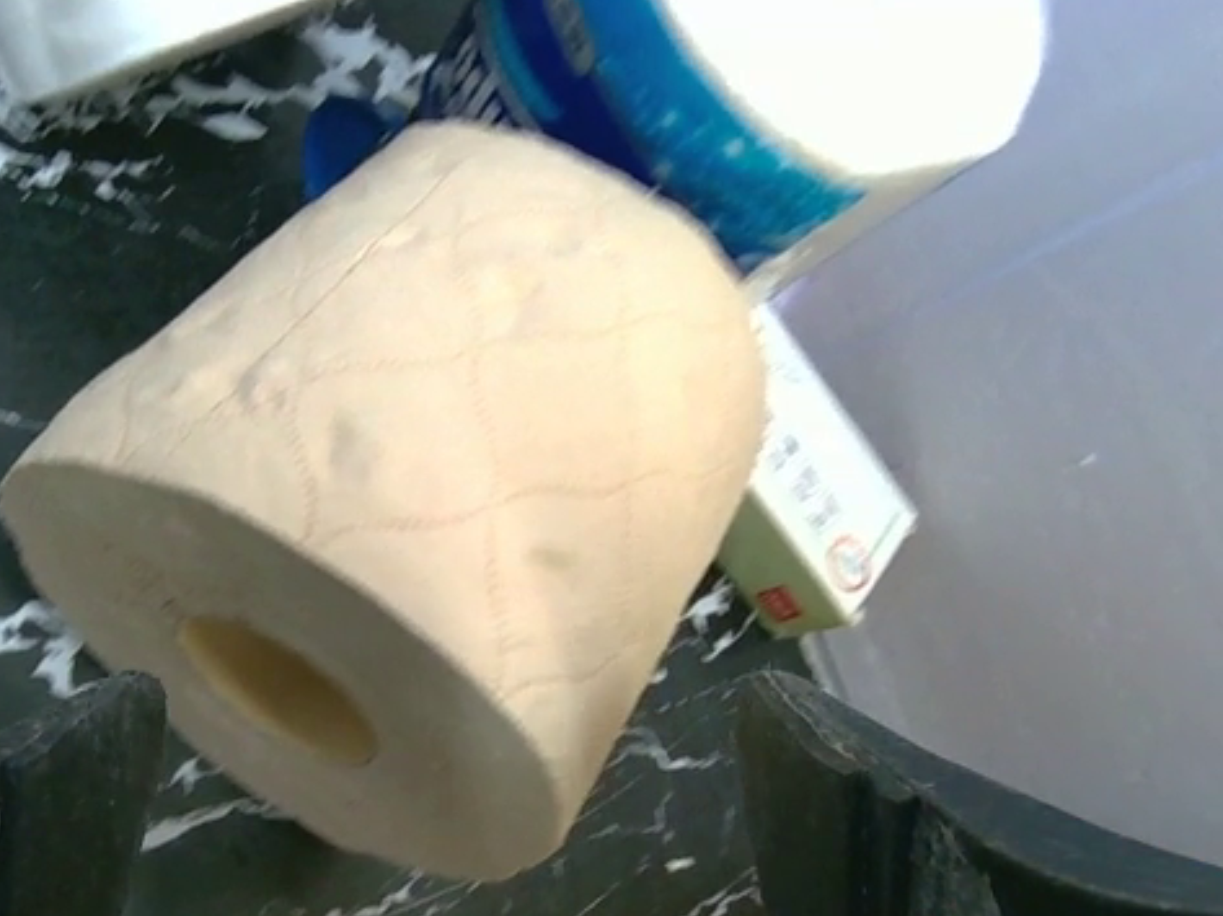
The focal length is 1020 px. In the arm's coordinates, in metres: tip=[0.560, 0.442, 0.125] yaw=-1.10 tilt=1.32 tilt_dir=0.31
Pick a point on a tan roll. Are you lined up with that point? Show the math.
Tan roll: at (402, 503)
Where the gripper would land if it went straight down: (437, 695)
Offset right in the image ≈ -0.013 m
Offset up in the image ≈ 0.022 m
Image right, in the arm's axes = (cos(yaw), sin(yaw)) = (cos(-1.10), sin(-1.10)) = (0.454, -0.891)
Image up, in the arm's axes = (-sin(yaw), cos(yaw)) = (0.891, 0.454)
Move = offset right × image right + offset up × image up = -0.013 × (0.454, -0.891) + 0.022 × (0.891, 0.454) = (0.014, 0.022) m
Target = tip + move = (0.560, 0.442) + (0.014, 0.022) = (0.574, 0.464) m
Distance to move = √(0.014² + 0.022²) = 0.026 m
Lined up (within 0.02 m)? 0.026 ≥ 0.02, so no
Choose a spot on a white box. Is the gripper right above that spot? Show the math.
White box: at (826, 516)
Where the gripper would land if it went straight down: (437, 695)
Offset right in the image ≈ 0.168 m
Offset up in the image ≈ 0.095 m
Image right, in the arm's axes = (cos(yaw), sin(yaw)) = (cos(-1.10), sin(-1.10)) = (0.454, -0.891)
Image up, in the arm's axes = (-sin(yaw), cos(yaw)) = (0.891, 0.454)
Move = offset right × image right + offset up × image up = 0.168 × (0.454, -0.891) + 0.095 × (0.891, 0.454) = (0.161, -0.107) m
Target = tip + move = (0.560, 0.442) + (0.161, -0.107) = (0.721, 0.335) m
Distance to move = √(0.161² + (-0.107)²) = 0.193 m
Lined up (within 0.02 m)? 0.193 ≥ 0.02, so no
